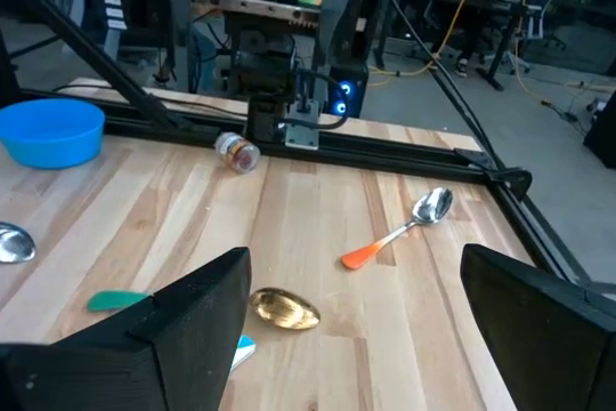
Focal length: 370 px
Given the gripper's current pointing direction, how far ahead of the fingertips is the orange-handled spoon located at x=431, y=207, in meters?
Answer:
roughly 0.359 m
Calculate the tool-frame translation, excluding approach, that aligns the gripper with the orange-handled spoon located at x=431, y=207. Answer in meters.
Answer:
right: 0.121 m and down: 0.119 m
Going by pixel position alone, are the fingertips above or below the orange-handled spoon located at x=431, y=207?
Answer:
below
